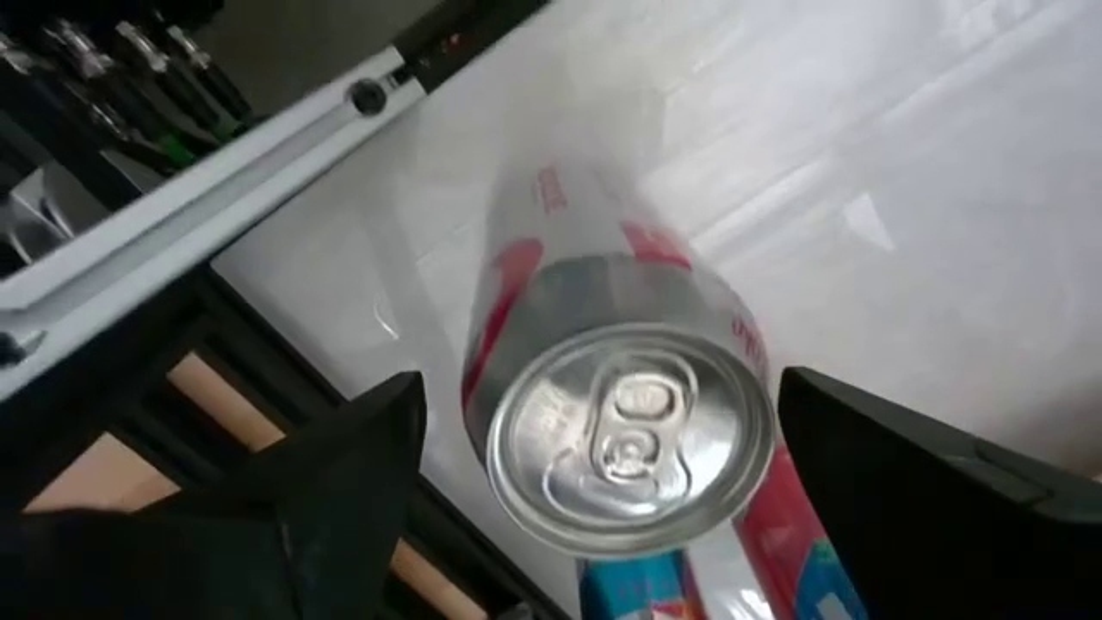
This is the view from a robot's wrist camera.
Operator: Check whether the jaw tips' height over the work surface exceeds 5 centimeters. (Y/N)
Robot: Y
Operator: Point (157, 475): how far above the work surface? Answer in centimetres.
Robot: ~3.0 centimeters
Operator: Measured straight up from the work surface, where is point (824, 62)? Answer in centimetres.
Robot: ~0.0 centimeters
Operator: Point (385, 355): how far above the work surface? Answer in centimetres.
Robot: ~0.0 centimeters
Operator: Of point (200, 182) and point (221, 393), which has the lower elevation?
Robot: point (221, 393)
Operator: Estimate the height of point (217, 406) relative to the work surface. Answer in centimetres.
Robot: ~1.9 centimeters
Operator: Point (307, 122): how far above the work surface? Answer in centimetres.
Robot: ~2.5 centimeters
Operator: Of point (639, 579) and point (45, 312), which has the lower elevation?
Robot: point (639, 579)
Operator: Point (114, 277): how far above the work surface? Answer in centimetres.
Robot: ~7.4 centimeters
